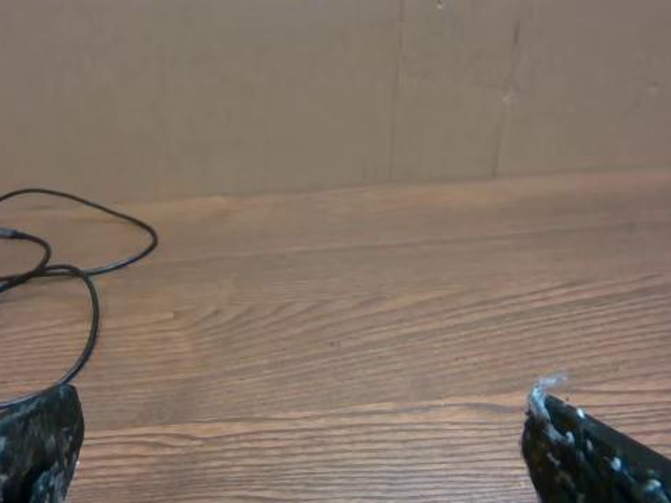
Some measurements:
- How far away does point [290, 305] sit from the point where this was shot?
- ~39.9 centimetres
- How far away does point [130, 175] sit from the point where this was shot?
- ~58.4 centimetres
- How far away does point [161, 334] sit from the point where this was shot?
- ~36.6 centimetres
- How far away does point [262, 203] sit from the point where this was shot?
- ~58.6 centimetres
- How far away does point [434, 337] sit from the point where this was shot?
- ~36.1 centimetres
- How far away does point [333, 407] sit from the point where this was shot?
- ~30.3 centimetres
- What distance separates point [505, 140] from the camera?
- ~62.4 centimetres
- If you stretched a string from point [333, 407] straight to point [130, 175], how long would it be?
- ~44.0 centimetres
